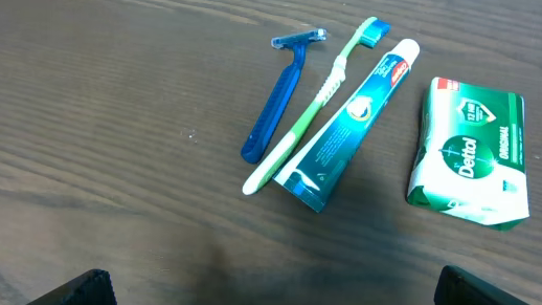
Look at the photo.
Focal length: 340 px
1. What depth would a depth sensor at the camera report for pixel (58, 25)?
294 mm
2. Estimate depth: pixel (18, 202).
205 mm
3. Give the depth of pixel (509, 285) relative to the camera.
179 mm
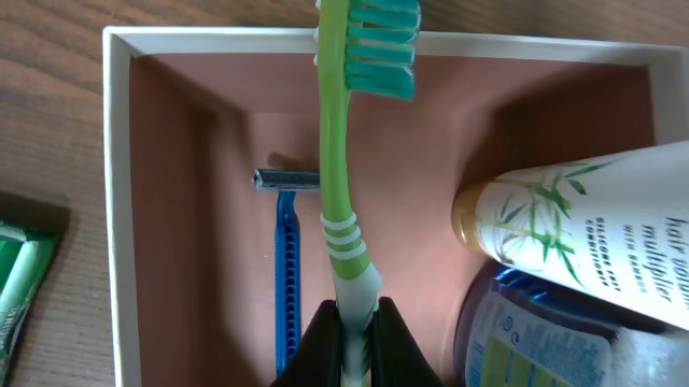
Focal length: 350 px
4. What depth would a depth sensor at the camera report for pixel (255, 65)?
120 mm
5. Estimate depth: pixel (399, 243).
201 mm
6. Give the depth of pixel (383, 147) relative to the camera.
198 mm
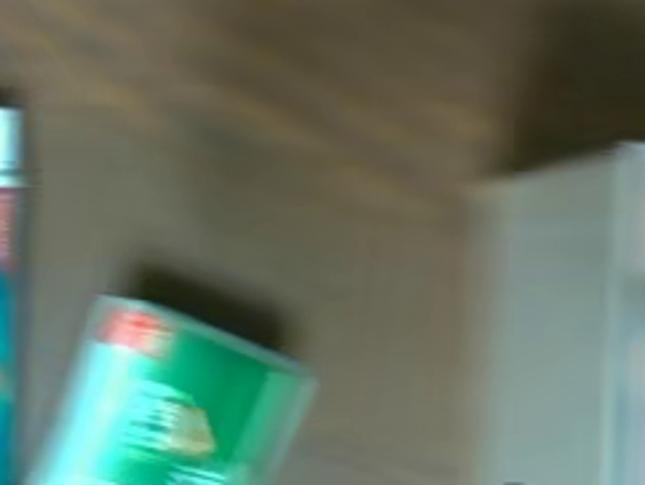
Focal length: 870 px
7. What depth would a depth sensor at the camera report for pixel (424, 427)?
280 mm
8. Estimate depth: pixel (119, 76).
263 mm
9. Give the depth of pixel (378, 186) relative to the camera.
279 mm
